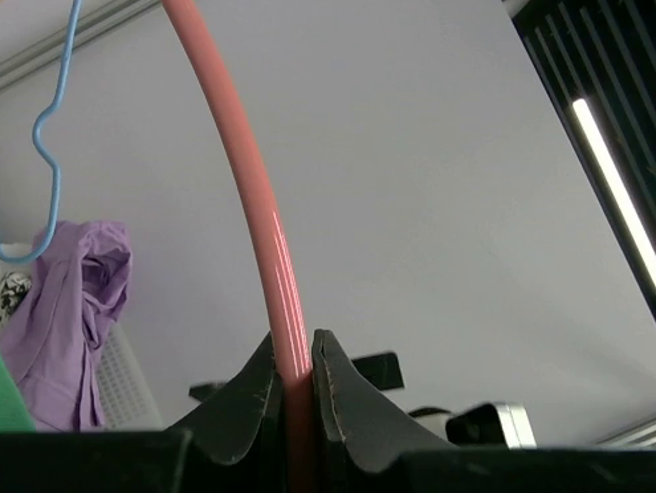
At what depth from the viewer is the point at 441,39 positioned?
2.863 feet

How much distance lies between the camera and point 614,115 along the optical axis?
283.8 centimetres

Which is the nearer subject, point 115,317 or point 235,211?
point 115,317

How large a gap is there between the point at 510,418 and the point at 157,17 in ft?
2.821

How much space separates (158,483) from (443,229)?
877 millimetres

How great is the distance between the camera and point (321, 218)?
0.882 meters

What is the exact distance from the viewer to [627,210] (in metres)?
2.978

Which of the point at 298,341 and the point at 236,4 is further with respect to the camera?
the point at 236,4

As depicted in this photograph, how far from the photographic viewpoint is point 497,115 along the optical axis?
877mm

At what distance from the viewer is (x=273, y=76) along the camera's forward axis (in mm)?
875

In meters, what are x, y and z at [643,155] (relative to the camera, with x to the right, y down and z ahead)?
(1.609, -0.461, 2.749)

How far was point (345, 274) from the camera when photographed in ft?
2.904

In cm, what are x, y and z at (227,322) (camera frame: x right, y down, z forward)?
(-17.8, 13.4, 89.7)

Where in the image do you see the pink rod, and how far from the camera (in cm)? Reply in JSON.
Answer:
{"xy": [253, 186], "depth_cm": 10.4}

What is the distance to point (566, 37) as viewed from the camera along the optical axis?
2.953 meters

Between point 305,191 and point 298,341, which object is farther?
point 305,191

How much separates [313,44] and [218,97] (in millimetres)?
821

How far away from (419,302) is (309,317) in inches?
7.44
